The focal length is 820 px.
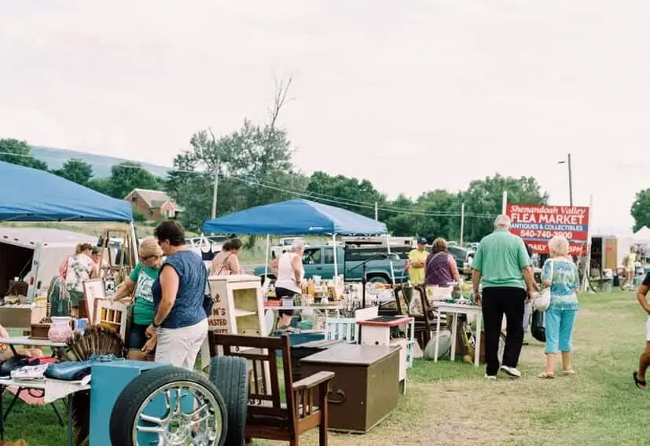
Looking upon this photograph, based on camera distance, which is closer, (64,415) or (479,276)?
(64,415)

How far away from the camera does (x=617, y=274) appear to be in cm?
3058

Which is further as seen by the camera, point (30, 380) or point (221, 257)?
point (221, 257)

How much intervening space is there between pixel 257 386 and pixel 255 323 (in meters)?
2.52

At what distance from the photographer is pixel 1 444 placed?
4.55m

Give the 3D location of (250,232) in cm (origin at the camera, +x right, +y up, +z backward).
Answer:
(-114, -15, -1243)

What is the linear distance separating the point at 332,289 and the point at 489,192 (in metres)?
70.8

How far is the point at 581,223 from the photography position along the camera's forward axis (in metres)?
19.9

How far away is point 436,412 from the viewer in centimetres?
705

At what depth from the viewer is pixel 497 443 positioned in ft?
19.6

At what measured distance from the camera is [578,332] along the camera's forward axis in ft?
45.2

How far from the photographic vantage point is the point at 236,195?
45625mm

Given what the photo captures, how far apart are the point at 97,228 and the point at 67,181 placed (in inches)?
1322

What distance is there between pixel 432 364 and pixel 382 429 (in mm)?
3388

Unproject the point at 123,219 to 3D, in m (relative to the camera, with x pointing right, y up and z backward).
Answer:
(-2.07, 0.04, -8.41)

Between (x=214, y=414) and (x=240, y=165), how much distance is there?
1702 inches

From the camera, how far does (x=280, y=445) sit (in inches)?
232

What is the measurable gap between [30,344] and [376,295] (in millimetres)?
7160

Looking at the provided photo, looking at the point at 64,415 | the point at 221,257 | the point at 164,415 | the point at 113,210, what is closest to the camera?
the point at 164,415

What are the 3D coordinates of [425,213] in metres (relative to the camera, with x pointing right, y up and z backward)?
(9.51, 0.93, -77.25)

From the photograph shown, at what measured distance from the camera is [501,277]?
338 inches

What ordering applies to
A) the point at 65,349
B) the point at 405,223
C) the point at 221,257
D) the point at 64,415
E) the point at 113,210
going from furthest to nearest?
the point at 405,223 → the point at 221,257 → the point at 113,210 → the point at 64,415 → the point at 65,349

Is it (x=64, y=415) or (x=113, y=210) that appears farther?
(x=113, y=210)
